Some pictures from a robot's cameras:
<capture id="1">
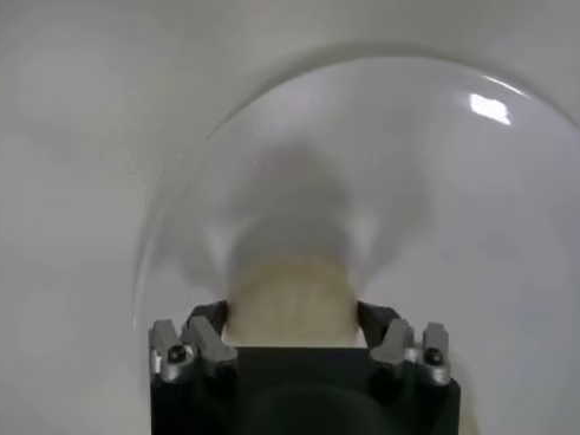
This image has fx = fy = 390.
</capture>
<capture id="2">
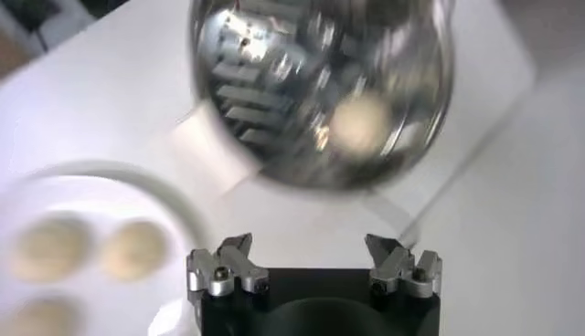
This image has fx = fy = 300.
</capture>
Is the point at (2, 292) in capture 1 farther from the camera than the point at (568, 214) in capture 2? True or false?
false
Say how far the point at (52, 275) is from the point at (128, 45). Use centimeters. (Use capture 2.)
33.1
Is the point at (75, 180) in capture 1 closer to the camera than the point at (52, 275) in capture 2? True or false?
true
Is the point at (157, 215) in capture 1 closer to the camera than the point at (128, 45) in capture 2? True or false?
true
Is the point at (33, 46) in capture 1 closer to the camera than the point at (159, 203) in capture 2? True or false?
true
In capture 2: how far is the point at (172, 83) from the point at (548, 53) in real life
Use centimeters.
62.2
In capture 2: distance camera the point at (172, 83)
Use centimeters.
43.9
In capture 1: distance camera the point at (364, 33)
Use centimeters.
25.5
